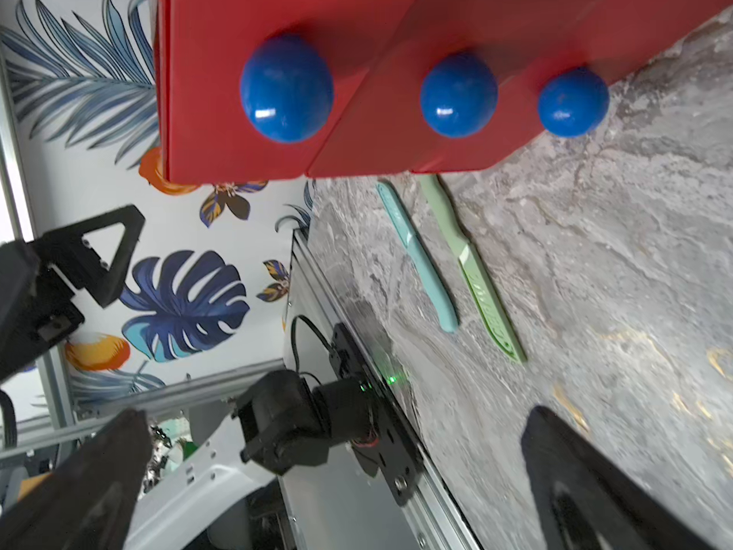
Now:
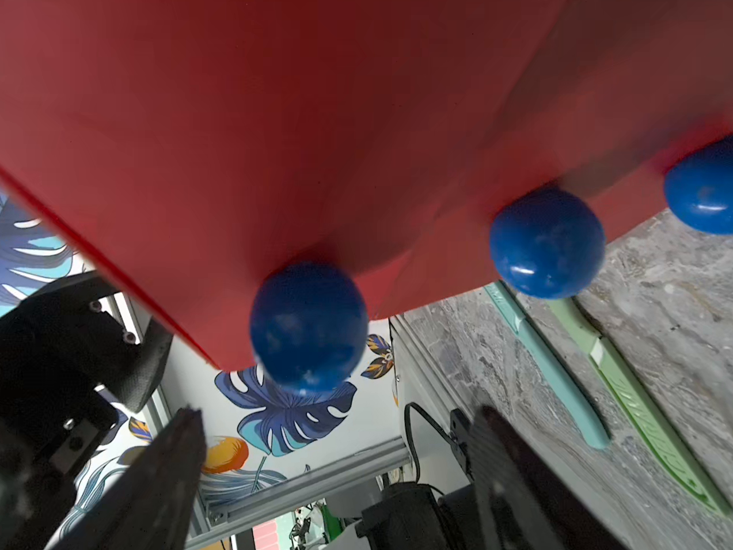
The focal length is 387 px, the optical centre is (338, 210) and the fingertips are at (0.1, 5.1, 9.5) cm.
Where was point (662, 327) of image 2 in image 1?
[512, 232]
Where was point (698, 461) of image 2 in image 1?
[514, 329]
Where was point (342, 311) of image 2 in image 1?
[319, 81]
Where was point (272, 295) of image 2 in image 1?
[267, 53]
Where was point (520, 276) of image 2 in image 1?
[442, 118]
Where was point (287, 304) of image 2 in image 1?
[277, 62]
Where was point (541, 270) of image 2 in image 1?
[455, 110]
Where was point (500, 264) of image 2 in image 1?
[428, 110]
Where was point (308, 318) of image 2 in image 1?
[293, 76]
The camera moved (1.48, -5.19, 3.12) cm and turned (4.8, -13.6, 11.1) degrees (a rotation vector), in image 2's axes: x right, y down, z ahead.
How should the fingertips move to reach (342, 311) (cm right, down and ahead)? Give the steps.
In image 1: (319, 81)
Lens distortion: small, but non-square pixels can throw off triangulation
Depth by eye: about 9.0 cm
Right of the camera: about 0.1 cm
Down from the camera: about 2.2 cm
Offset = (right, down, depth) - fingertips = (0.1, 2.2, 9.0) - (0.1, 5.1, 9.5) = (0.0, -2.9, -0.5) cm
Between the fingers? no
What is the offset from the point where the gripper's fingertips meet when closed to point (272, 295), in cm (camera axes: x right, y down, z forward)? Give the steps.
In image 1: (267, 53)
Lens distortion: small, but non-square pixels can throw off triangulation
Depth by eye: about 9.1 cm
Right of the camera = (x - centre x) * depth / focal length = (272 - 338) * 9.1 / 387 = -1.6 cm
Down from the camera = (y - centre y) * depth / focal length = (295 - 210) * 9.1 / 387 = 2.0 cm
Offset = (right, down, depth) - fingertips = (-1.6, 2.0, 9.1) - (0.1, 5.1, 9.5) = (-1.7, -3.1, -0.4) cm
Between the fingers? no
